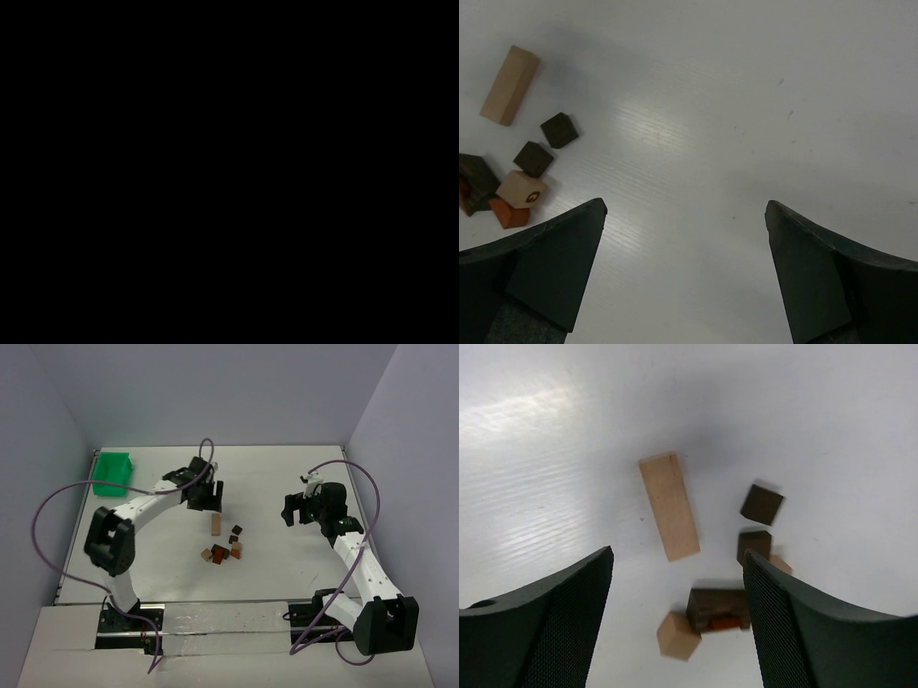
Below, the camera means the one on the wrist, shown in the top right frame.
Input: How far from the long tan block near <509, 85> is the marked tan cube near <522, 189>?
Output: ~12.2 centimeters
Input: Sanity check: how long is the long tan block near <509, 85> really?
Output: ~8.8 centimeters
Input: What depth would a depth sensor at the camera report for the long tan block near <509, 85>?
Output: ~31.5 centimeters
